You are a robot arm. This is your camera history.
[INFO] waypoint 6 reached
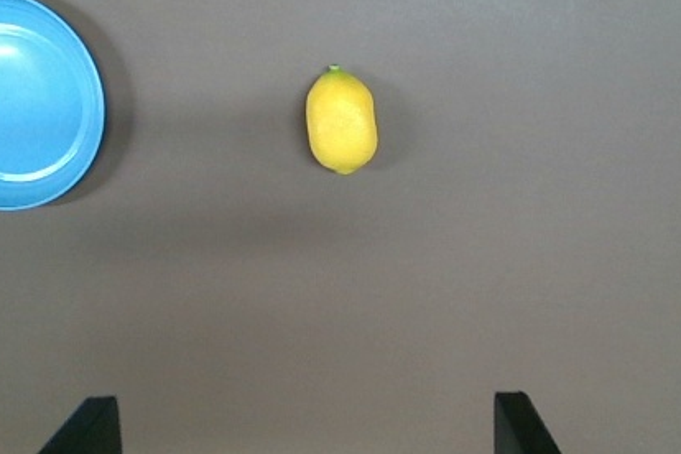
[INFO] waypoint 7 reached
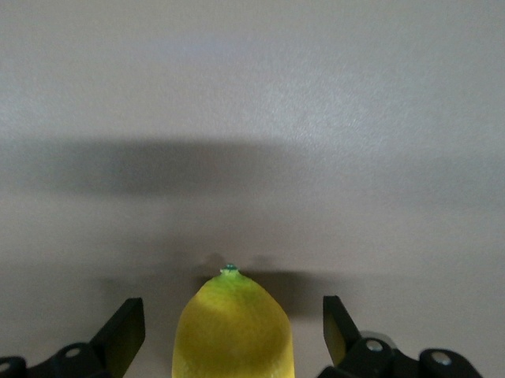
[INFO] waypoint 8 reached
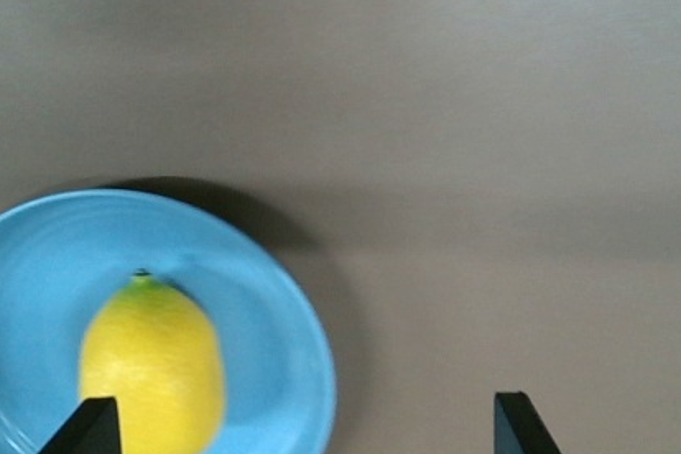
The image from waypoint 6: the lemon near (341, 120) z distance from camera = 0.525 metres
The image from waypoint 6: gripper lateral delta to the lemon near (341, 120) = 0.006 metres to the right
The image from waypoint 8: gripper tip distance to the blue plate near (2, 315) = 0.220 metres
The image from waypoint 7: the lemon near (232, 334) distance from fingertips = 0.034 metres
